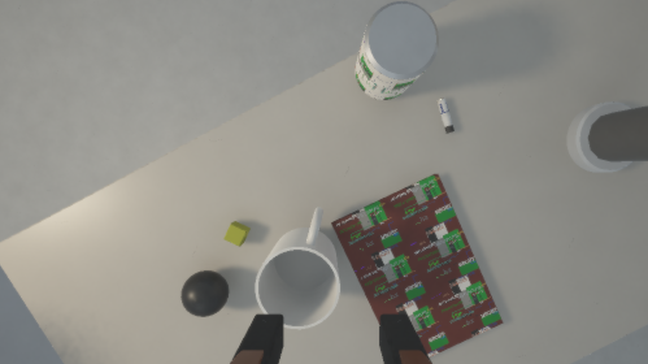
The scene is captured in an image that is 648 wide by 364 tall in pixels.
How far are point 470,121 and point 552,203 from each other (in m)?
0.159

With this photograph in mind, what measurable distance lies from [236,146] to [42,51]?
1076mm

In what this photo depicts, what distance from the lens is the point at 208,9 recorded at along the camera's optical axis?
43.76 inches

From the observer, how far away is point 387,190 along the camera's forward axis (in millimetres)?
451

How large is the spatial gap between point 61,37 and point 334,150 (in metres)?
1.138

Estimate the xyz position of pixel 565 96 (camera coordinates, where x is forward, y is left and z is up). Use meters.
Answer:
(0.445, -0.319, 0.112)

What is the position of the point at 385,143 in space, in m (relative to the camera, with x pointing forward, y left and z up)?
(0.449, -0.081, 0.050)

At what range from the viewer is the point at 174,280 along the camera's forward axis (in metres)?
0.458

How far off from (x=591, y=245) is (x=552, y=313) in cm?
10.9

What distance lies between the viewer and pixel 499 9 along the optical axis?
442mm

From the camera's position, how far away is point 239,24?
111.2cm

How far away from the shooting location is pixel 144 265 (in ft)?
1.500

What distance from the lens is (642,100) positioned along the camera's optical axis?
1.458 feet

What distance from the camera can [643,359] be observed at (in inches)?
45.01
